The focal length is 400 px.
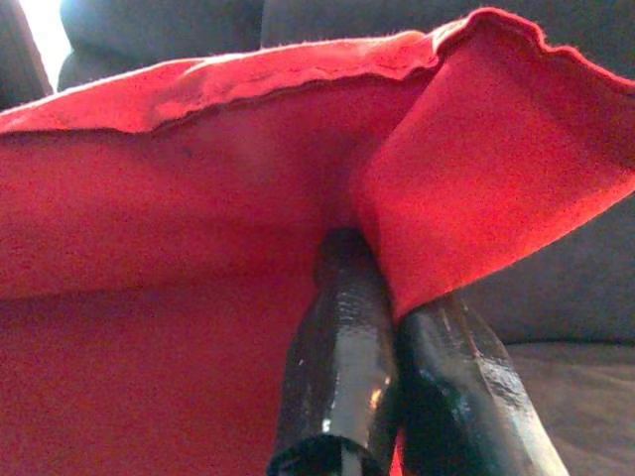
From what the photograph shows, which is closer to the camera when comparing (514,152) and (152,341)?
(514,152)

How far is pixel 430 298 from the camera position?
62 millimetres

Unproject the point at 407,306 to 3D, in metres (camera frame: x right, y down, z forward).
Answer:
(0.014, 0.011, 0.062)

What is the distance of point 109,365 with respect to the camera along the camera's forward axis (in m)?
0.101

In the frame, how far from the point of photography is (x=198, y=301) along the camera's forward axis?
0.333 ft

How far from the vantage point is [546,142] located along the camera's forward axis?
0.062 m

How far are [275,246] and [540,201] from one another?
0.187ft

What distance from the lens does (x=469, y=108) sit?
63mm

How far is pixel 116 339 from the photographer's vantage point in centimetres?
10.2

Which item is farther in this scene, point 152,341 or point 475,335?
point 152,341

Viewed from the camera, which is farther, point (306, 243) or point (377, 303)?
point (306, 243)

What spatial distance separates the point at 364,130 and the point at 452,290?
0.109ft

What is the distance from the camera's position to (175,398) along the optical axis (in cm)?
10.0

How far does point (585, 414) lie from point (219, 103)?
400 millimetres

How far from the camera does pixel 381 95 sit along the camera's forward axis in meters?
0.071

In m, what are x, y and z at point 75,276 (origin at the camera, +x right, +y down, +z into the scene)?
(-0.055, 0.010, 0.091)

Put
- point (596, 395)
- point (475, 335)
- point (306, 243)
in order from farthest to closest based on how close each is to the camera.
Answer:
point (596, 395) → point (306, 243) → point (475, 335)

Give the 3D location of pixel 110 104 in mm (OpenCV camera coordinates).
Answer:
(-37, -23, 72)

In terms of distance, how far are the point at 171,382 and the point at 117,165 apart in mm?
56

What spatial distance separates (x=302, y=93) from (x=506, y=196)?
39 millimetres

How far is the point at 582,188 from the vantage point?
6.2cm

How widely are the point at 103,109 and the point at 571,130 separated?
7.8cm

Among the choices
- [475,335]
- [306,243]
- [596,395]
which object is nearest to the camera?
[475,335]
